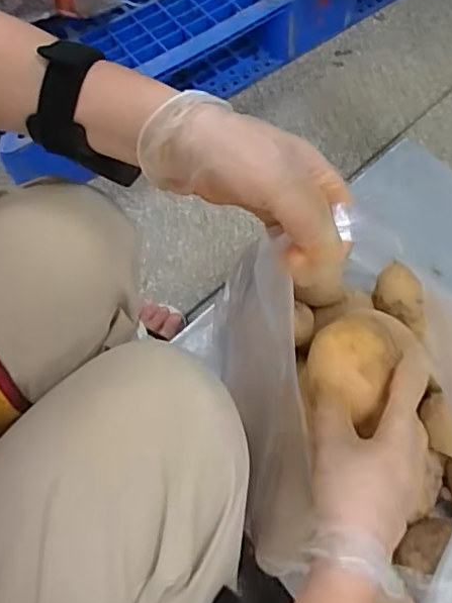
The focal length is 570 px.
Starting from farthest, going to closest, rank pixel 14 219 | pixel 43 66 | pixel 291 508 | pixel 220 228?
1. pixel 220 228
2. pixel 291 508
3. pixel 14 219
4. pixel 43 66

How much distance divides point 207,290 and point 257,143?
21.79 inches

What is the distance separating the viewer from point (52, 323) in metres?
0.362

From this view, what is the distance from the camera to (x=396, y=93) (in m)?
0.927

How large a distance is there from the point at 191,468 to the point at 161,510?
0.080 feet

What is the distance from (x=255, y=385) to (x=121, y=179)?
23.1 centimetres

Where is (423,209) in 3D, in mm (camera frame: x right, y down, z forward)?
(257, -123, 732)

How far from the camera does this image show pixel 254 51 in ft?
3.052

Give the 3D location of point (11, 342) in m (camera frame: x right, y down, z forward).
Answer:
(-0.130, 0.021, 0.360)

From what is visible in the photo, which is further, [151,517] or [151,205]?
[151,205]

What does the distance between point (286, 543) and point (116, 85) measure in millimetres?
387

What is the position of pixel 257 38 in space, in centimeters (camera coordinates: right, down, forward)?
(5.4, -45.3, 90.5)

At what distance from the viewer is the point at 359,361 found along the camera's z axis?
46.8 centimetres

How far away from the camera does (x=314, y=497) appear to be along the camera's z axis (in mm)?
398

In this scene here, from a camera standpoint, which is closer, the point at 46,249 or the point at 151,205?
the point at 46,249

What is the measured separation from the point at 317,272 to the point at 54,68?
0.186 metres

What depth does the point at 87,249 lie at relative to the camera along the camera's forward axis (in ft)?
1.147

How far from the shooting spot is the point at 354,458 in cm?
40.8

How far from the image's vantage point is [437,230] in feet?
2.374

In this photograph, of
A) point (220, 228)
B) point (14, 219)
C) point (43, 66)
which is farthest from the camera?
point (220, 228)

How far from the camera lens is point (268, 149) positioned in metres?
0.295

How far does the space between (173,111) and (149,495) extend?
197mm

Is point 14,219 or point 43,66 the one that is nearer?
point 43,66
